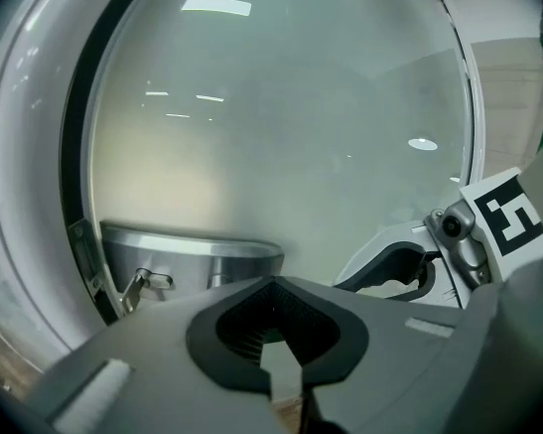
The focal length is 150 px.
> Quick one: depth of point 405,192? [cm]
around 18.1 centimetres
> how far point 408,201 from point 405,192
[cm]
around 2.1 centimetres
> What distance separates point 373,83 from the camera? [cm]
around 11.3 centimetres
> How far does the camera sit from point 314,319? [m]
around 0.067 metres
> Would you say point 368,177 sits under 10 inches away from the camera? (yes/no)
yes
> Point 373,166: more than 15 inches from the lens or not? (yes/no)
no
